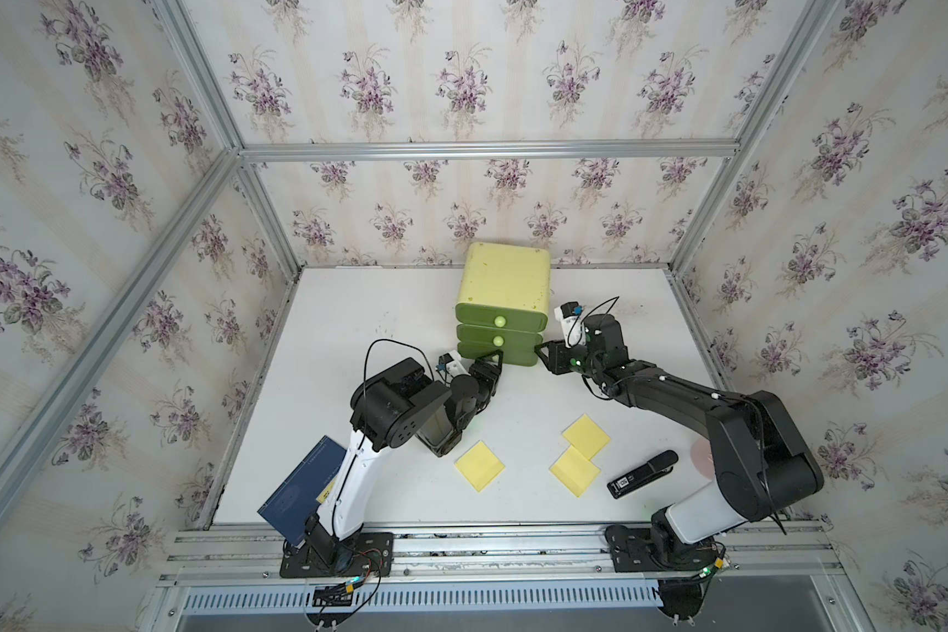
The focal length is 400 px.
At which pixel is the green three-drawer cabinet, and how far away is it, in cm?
(501, 309), 84.9 cm
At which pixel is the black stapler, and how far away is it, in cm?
(656, 468), 80.3 cm
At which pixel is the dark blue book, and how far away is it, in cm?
(290, 507), 78.9 cm
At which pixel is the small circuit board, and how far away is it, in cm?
(332, 593), 72.1 cm
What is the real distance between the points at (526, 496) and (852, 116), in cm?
94.1
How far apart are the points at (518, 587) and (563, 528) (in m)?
0.133
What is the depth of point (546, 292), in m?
0.879
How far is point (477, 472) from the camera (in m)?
0.846
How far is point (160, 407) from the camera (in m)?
0.748
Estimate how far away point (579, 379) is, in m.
0.824
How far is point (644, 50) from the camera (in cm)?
83.7
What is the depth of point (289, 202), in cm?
108.1
